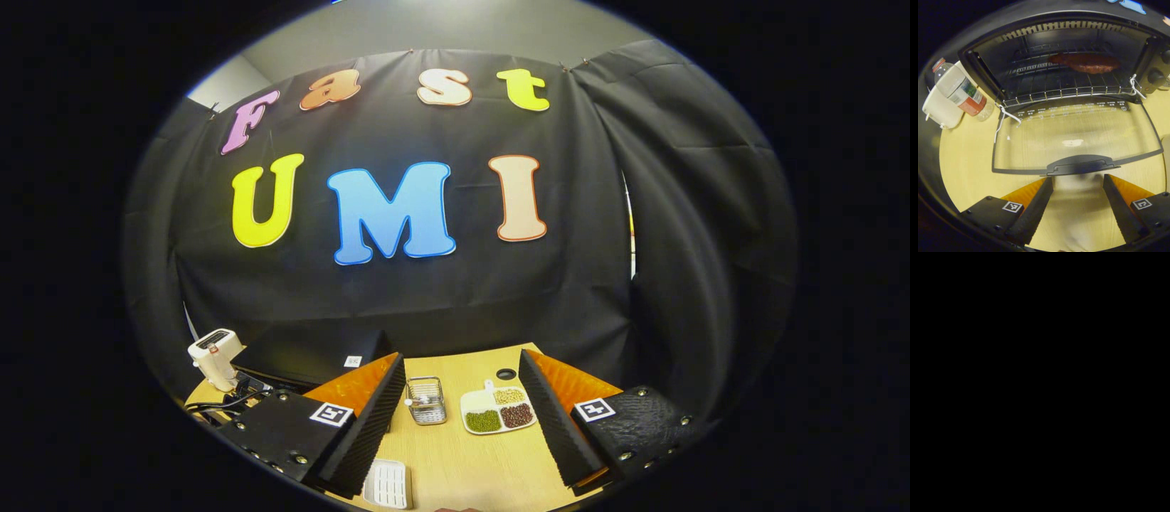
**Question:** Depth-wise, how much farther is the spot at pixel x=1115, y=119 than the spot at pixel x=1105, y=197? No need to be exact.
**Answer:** roughly 5 cm

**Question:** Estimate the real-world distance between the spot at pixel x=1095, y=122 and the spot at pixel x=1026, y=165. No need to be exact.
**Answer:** roughly 15 cm

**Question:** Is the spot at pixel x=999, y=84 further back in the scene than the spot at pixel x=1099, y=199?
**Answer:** yes

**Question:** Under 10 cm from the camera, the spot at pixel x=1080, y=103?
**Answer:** no

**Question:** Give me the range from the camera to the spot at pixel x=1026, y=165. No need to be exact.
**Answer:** roughly 18 cm

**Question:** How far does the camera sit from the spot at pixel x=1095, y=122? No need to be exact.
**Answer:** roughly 18 cm

